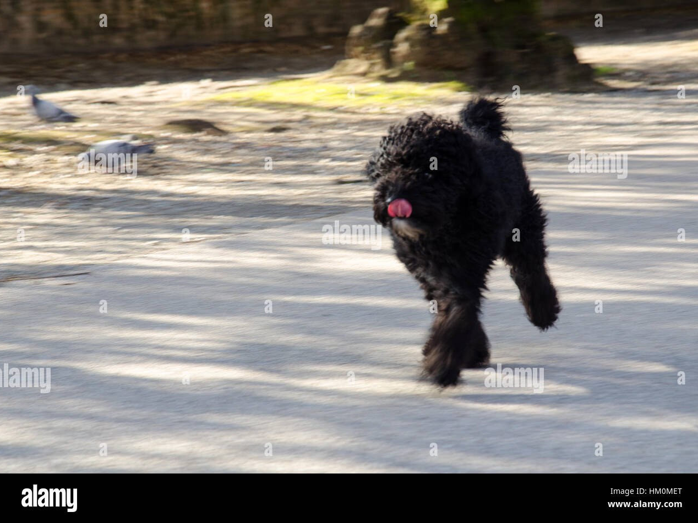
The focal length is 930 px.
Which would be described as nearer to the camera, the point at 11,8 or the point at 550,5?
the point at 11,8

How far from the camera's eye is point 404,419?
3.82 metres

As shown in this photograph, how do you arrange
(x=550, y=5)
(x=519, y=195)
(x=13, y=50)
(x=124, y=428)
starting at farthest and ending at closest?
(x=550, y=5), (x=13, y=50), (x=519, y=195), (x=124, y=428)

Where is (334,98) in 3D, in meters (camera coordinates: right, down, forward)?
(-0.20, -2.25, 12.86)

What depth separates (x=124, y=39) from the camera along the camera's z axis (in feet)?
62.9

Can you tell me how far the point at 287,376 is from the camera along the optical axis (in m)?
4.34

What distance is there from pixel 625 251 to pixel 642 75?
8.51 metres

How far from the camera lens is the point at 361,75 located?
47.2ft

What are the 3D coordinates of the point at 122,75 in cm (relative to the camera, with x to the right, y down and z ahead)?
(-417, -343, 1715)

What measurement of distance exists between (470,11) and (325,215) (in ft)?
22.0

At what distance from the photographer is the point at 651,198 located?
7.30 metres

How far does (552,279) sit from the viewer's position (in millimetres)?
5633

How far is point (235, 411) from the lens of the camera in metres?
3.97

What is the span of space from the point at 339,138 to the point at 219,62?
870 centimetres

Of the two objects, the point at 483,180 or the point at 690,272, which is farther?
the point at 690,272

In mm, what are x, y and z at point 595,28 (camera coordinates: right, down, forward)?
(5608, -5314, 21171)

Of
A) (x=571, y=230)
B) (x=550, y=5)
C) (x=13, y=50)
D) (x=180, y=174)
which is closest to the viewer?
(x=571, y=230)

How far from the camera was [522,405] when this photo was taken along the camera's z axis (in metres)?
3.93

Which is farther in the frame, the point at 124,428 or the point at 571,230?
the point at 571,230

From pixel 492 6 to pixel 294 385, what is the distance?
9.82m

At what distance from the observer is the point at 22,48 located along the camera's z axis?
1846cm

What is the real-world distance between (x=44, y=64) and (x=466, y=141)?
15.7m

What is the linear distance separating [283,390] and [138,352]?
3.15 feet
